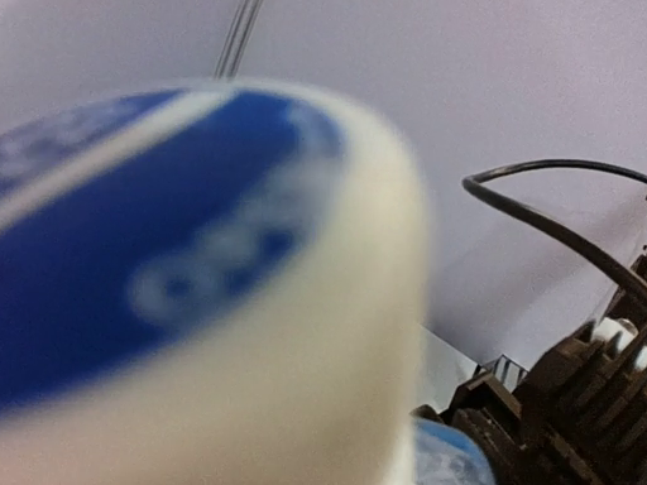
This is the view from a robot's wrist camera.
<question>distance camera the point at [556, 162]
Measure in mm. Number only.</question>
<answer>574</answer>
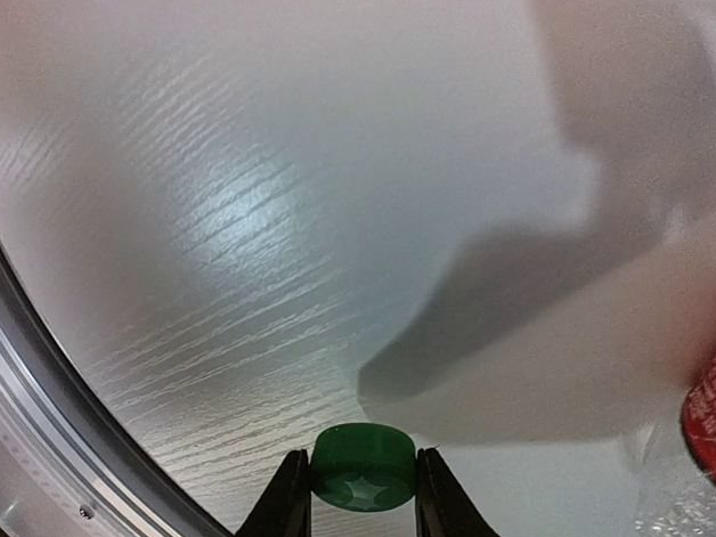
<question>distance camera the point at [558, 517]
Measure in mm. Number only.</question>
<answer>129</answer>
